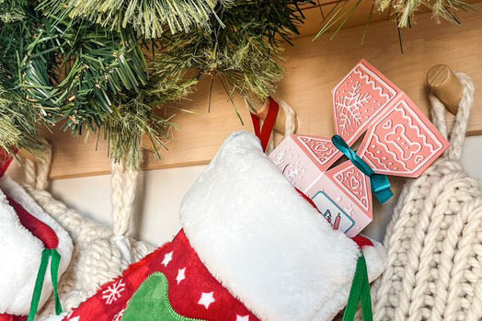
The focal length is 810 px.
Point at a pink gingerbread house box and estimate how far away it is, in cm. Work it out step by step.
Location: (327, 183)
Edge pixels: (283, 140), (368, 223)
Span in pixels = sqrt((368 - 283)^2 + (223 - 140)^2) = 119 px
Real span ≈ 7.7 cm
Distance from the camera = focal length * real span / span in pixels = 810 * 7.7 / 119 = 52.4 cm
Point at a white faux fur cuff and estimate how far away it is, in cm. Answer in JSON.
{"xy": [268, 241], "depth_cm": 49.0}
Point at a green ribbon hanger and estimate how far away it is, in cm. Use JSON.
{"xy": [368, 320], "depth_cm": 48.0}
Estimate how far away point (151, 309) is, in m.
0.53
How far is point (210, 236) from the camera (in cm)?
51.0
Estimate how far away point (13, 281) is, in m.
0.65
